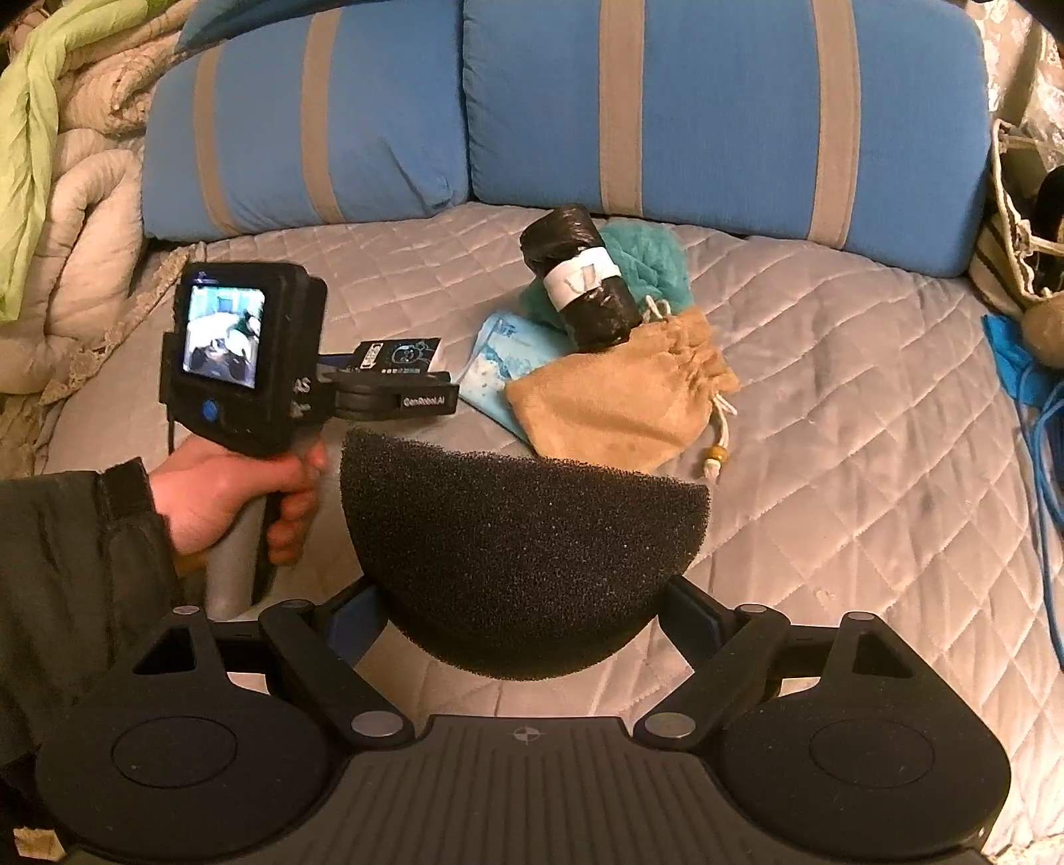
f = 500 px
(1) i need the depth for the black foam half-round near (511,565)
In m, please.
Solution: about 0.12 metres
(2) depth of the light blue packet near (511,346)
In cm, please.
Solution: about 33 centimetres
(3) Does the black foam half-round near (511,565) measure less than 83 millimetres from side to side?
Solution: yes
